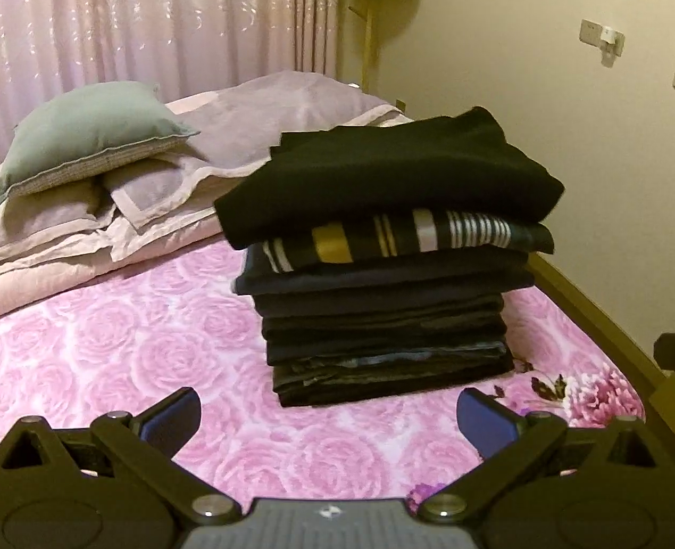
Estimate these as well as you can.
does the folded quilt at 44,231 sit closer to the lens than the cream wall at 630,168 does Yep.
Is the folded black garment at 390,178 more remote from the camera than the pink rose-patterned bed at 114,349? Nope.
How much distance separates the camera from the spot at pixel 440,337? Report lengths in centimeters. 49.7 cm.
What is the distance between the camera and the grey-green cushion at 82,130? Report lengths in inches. 23.4 in.
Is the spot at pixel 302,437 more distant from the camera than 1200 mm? Nope.
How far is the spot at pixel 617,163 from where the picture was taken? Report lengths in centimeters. 117.5 cm.
